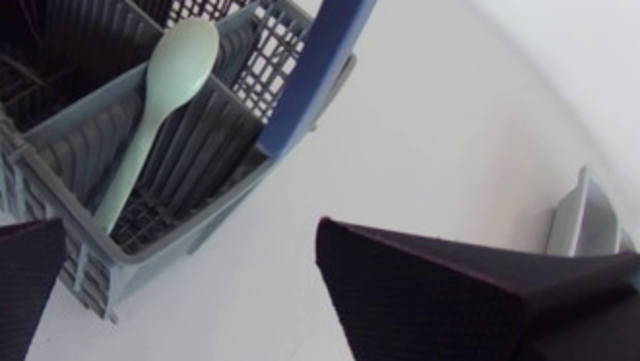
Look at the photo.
### Tell me the distance from the camera to the spot at pixel (493, 185).
approximately 17.1 in

### Check which of the spot at pixel (160, 92) and the spot at pixel (520, 195) is farther from the camera.
the spot at pixel (520, 195)

### Estimate the distance between the camera and the spot at pixel (458, 325).
approximately 2.6 in

### So how far away from us is the spot at pixel (388, 183) in this picture?
approximately 14.1 in

### 10 in: is the spot at pixel (547, 222) farther than that from the camera? (yes/no)
yes

